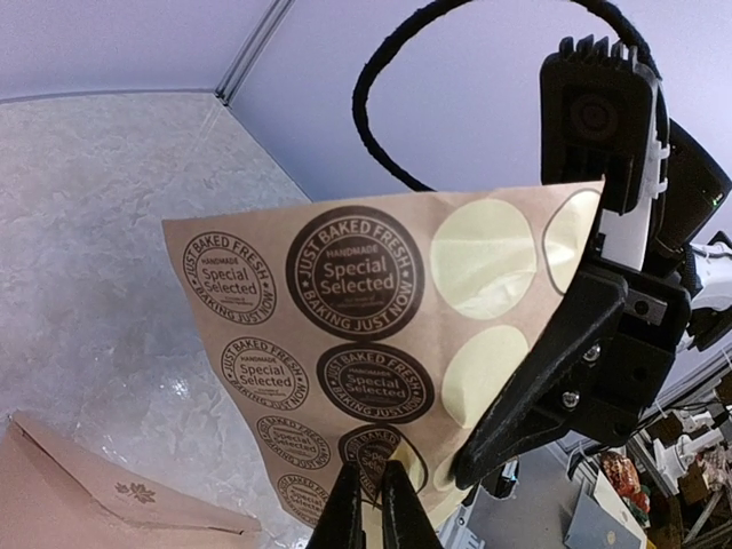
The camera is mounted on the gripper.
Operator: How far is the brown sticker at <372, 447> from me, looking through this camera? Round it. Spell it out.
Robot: nine centimetres
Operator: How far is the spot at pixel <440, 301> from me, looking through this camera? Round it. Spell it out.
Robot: eight centimetres
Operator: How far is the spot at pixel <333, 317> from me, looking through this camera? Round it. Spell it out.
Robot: eight centimetres
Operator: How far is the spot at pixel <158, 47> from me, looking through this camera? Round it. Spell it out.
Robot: fifty-four centimetres
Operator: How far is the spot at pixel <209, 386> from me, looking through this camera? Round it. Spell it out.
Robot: thirty-five centimetres
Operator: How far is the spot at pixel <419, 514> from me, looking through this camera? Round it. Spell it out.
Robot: seven centimetres
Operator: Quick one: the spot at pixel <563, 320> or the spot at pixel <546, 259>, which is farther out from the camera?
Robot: the spot at pixel <563, 320>
